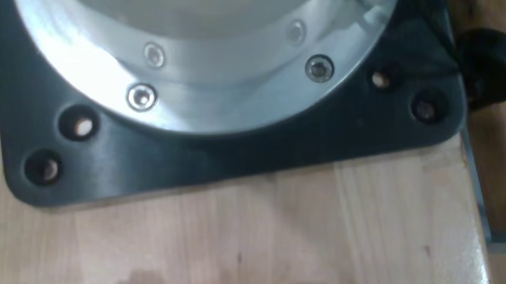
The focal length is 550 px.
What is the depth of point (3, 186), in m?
0.175
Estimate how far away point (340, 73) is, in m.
0.165
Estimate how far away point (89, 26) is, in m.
0.159
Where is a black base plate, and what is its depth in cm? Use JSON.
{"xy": [126, 159], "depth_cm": 17.2}
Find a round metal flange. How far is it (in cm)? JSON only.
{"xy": [228, 84], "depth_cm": 16.2}
